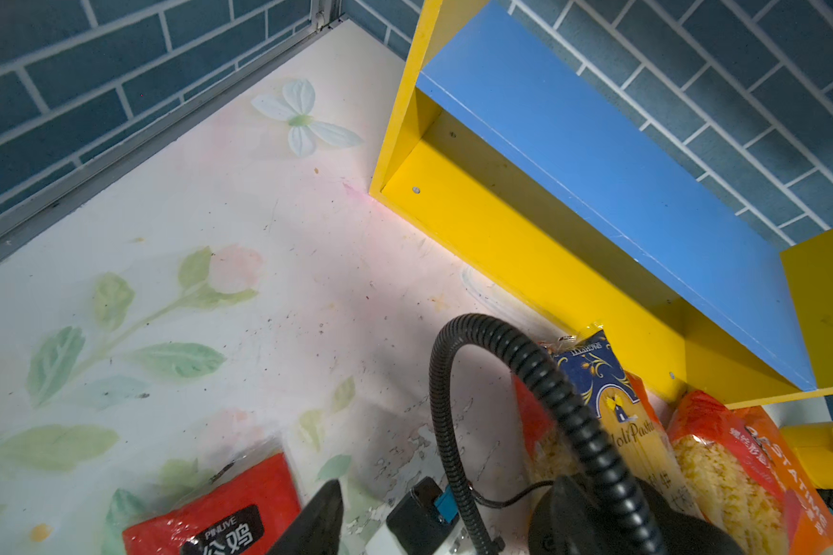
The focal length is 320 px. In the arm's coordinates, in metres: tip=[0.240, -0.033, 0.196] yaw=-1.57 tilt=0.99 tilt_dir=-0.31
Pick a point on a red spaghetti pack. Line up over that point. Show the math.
Red spaghetti pack: at (227, 528)
Going straight down, the gripper lands at: (335, 482)
Gap right in the image ~ -0.063 m
Gap up in the image ~ -0.021 m
Image right, in the arm's axes = (cos(yaw), sin(yaw)) = (cos(-1.57), sin(-1.57)) = (0.001, -1.000)
Image up, in the arm's axes = (-sin(yaw), cos(yaw)) = (1.000, 0.001)
Move = gap right * image right + gap up * image up = -0.063 * (0.001, -1.000) + (-0.021) * (1.000, 0.001) = (-0.021, 0.063) m
New position = tip + move = (0.240, -0.033) + (-0.021, 0.063) = (0.219, 0.030) m
Distance to move = sqrt((-0.021)**2 + 0.063**2) = 0.066 m
Lined up to begin with (within 0.02 m)? 0.066 >= 0.02, so no
